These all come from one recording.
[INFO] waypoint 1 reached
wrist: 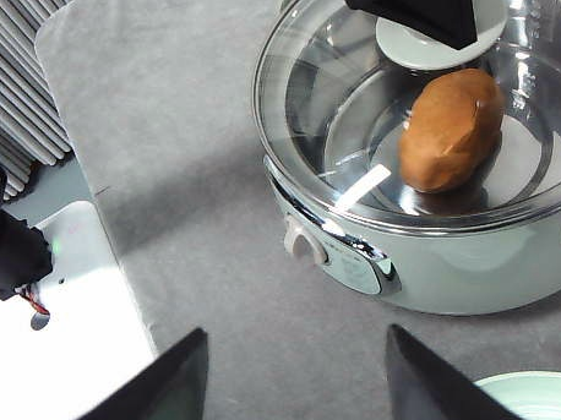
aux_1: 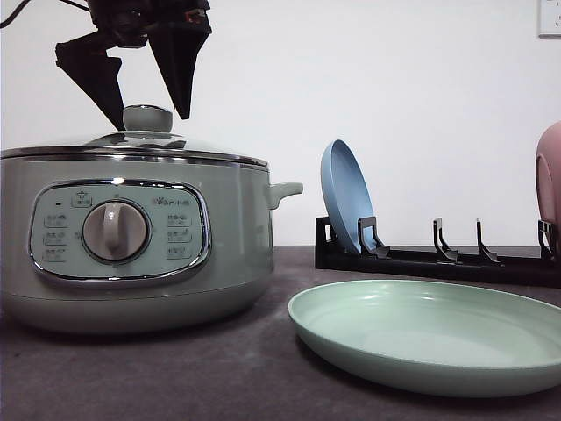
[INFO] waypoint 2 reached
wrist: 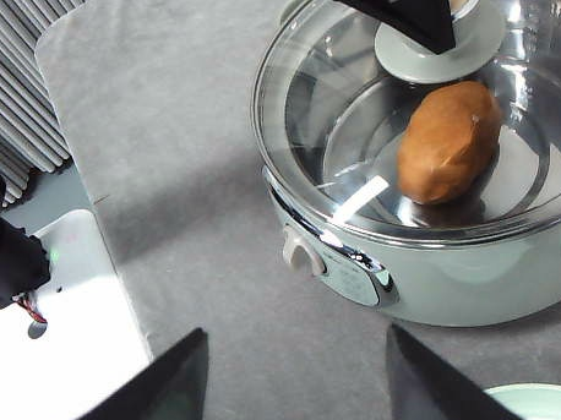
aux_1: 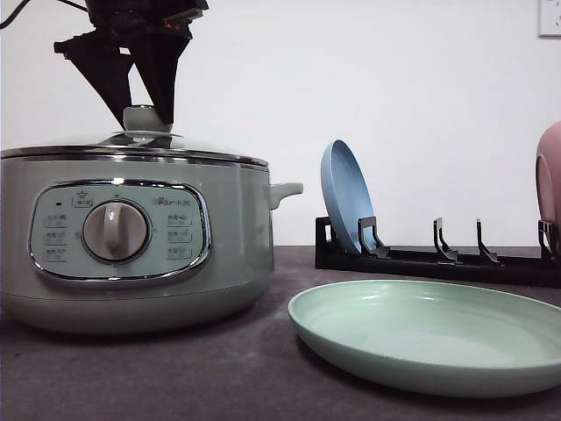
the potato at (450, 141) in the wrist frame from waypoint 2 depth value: 35.3 centimetres
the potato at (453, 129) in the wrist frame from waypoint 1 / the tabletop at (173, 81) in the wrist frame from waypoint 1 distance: 35.5 centimetres
